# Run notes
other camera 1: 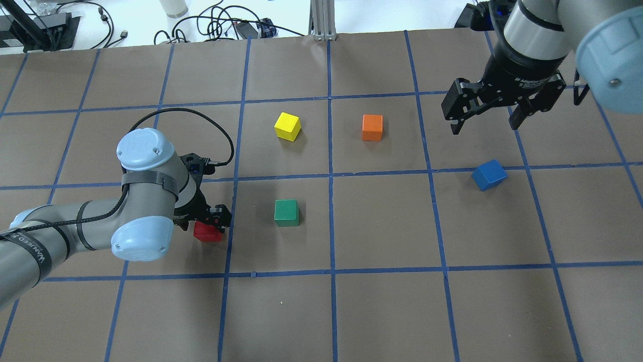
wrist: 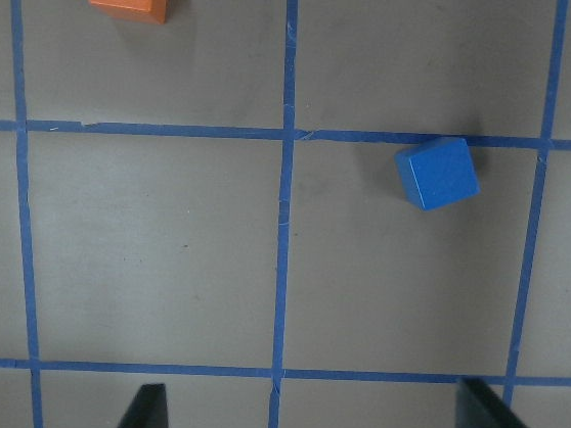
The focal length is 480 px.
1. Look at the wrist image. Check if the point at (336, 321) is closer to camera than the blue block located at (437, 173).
No
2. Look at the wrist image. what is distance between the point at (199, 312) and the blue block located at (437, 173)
25.7 cm
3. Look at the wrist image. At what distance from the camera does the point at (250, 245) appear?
45.4 cm
